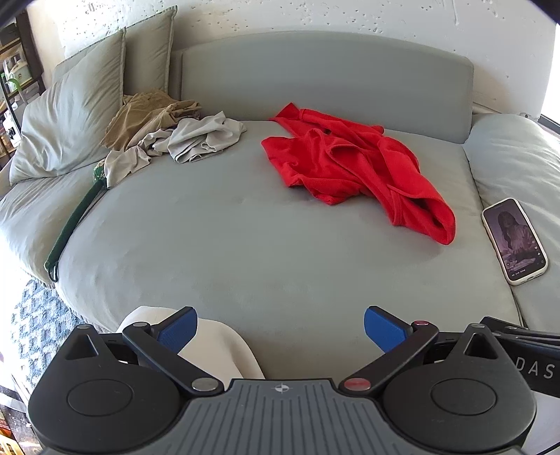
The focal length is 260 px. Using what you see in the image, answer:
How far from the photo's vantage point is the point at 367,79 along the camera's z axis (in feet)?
1.752

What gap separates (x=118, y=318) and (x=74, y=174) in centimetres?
62.9

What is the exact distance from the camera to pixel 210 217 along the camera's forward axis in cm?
38.3

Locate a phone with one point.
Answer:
(515, 242)

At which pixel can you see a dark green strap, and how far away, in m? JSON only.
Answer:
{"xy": [75, 217], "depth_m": 0.431}

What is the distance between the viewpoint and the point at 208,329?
23.8 centimetres

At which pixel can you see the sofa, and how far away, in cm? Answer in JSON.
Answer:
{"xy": [245, 252], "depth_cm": 32.3}

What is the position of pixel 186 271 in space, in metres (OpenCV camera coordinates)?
(-0.120, 0.032, 0.305)

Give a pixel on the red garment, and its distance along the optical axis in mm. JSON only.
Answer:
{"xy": [350, 165], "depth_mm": 395}

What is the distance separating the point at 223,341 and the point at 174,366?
0.177 m

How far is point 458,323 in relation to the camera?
0.759ft

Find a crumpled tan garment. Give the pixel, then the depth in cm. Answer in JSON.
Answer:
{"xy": [140, 116], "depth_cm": 59.3}

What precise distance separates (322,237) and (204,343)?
196 mm

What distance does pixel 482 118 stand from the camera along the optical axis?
490 millimetres

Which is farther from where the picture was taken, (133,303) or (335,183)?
(335,183)

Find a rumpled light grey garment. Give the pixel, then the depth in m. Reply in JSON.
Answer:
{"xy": [196, 140], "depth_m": 0.537}

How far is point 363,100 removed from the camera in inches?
22.12

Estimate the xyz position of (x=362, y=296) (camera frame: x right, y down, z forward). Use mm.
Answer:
(85, 54, 267)

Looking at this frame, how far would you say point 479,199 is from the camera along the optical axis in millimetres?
404

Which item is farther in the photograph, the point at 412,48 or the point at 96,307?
the point at 412,48

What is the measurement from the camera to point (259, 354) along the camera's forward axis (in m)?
0.233

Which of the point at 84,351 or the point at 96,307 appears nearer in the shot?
the point at 84,351

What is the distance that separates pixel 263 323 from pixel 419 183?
26.8cm
